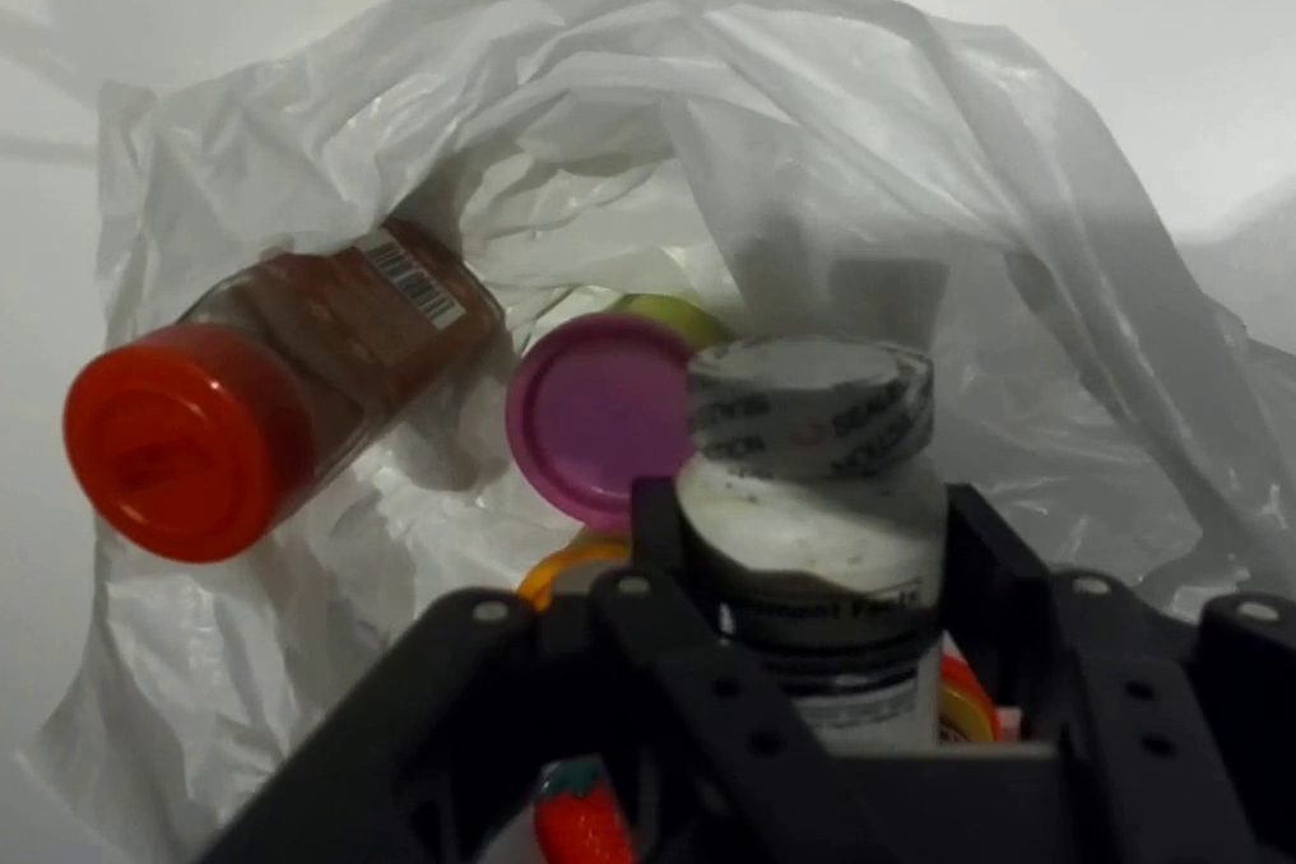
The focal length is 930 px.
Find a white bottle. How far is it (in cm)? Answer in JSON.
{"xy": [811, 486], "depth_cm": 14.1}
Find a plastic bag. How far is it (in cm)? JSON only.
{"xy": [816, 158], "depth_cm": 19.3}
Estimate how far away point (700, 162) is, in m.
0.189
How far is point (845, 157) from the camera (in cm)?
19.3
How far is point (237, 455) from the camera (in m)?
0.168
